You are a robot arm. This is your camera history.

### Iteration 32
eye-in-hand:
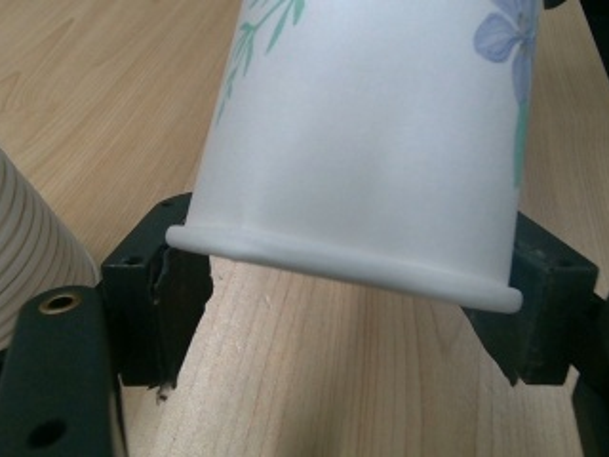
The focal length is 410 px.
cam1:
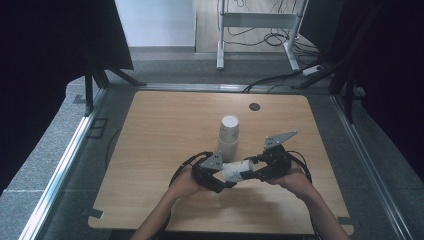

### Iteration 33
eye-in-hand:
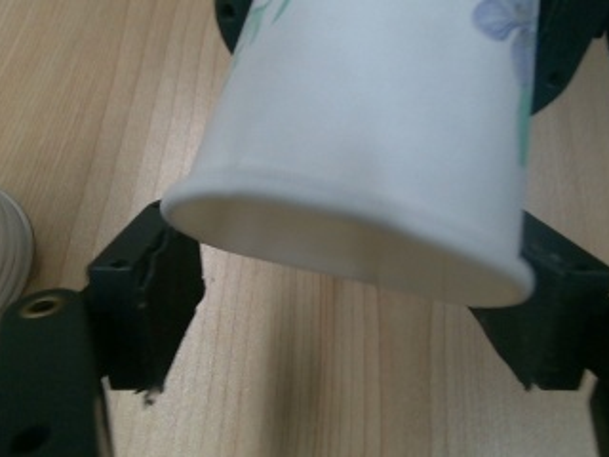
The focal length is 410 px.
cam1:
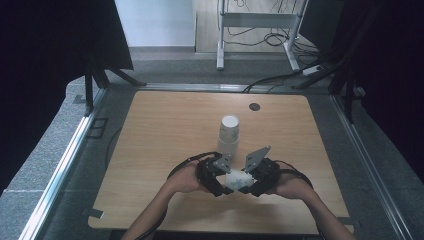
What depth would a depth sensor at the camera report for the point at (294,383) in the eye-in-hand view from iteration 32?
about 15.5 centimetres

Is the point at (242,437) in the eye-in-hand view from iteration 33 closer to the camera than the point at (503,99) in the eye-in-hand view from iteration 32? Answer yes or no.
no

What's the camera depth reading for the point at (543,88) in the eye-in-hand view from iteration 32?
about 25.6 centimetres

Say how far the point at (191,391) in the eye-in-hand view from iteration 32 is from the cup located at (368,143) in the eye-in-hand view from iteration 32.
about 13.1 centimetres

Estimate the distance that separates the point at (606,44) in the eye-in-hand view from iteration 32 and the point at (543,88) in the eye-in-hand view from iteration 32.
about 10.5 centimetres

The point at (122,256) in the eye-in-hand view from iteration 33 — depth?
about 6.9 centimetres

